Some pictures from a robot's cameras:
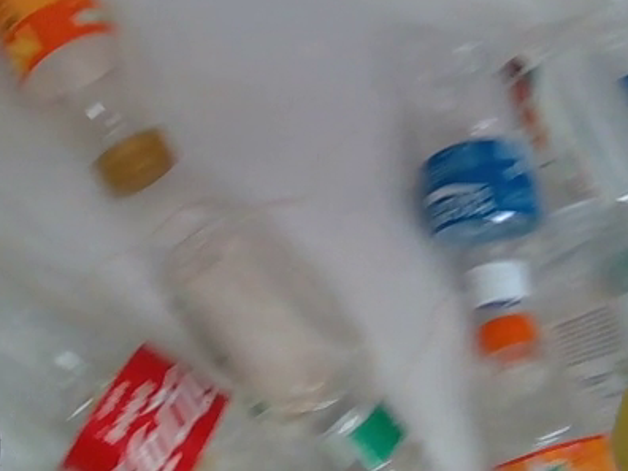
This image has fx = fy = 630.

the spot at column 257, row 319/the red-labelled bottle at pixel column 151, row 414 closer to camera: the red-labelled bottle at pixel column 151, row 414
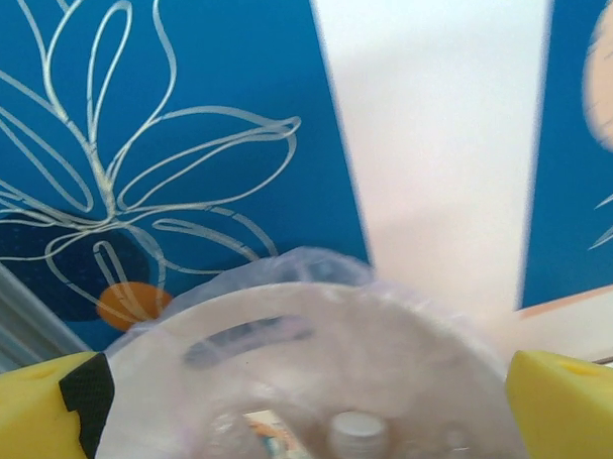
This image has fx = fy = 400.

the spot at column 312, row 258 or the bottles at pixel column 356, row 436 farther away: the bottles at pixel column 356, row 436
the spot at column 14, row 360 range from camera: 11.2 in
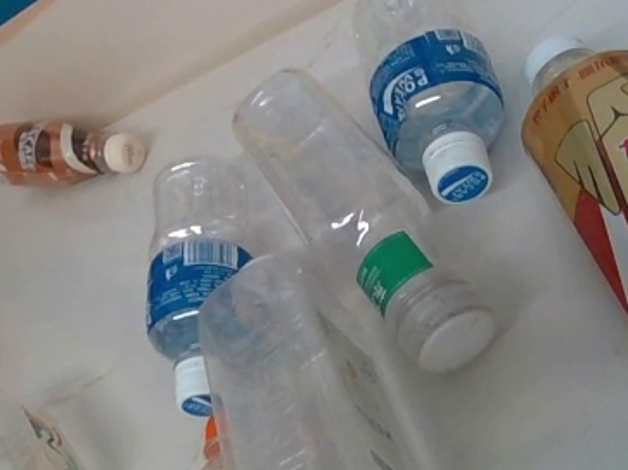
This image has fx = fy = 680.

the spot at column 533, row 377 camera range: 11.8 in
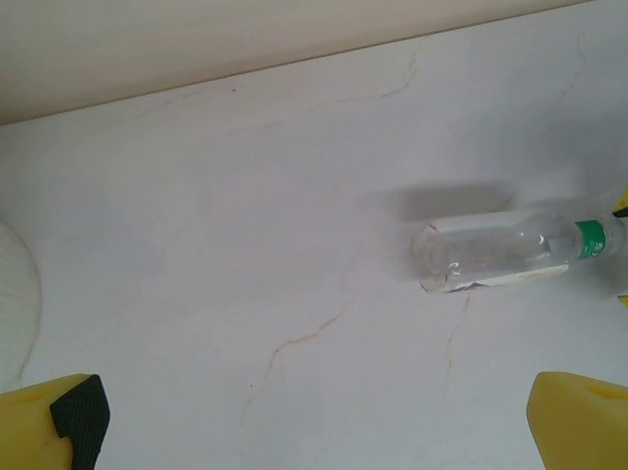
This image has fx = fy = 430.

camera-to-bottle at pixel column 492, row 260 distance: 14.2 in
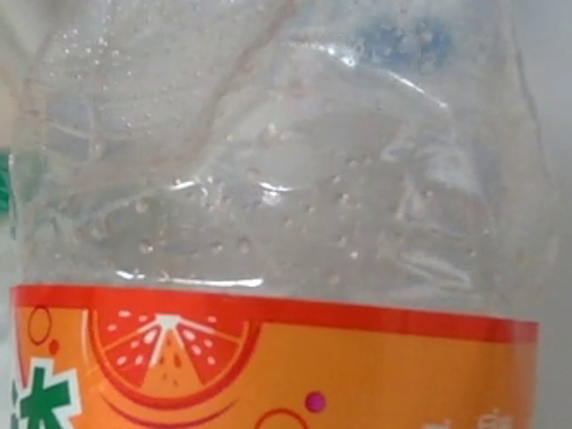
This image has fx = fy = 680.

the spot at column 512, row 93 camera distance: 7.1 in
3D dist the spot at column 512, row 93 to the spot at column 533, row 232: 1.5 in
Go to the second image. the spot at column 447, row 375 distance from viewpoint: 7.7 in
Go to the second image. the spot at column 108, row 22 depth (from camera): 7.5 in
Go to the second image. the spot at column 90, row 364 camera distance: 3.4 in
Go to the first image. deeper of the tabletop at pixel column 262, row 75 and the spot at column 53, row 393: the tabletop at pixel column 262, row 75
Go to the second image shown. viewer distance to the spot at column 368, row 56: 8.5 in
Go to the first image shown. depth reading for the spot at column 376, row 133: 16.0 in
